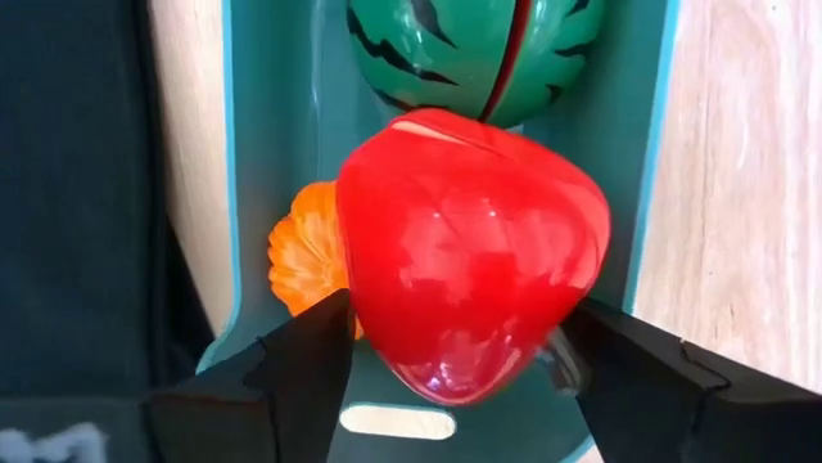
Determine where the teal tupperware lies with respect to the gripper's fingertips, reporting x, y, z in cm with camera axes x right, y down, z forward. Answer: (-4.7, -6.0, 3.1)
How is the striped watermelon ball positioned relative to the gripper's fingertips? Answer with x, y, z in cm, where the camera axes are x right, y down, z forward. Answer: (0.4, -5.6, -2.1)
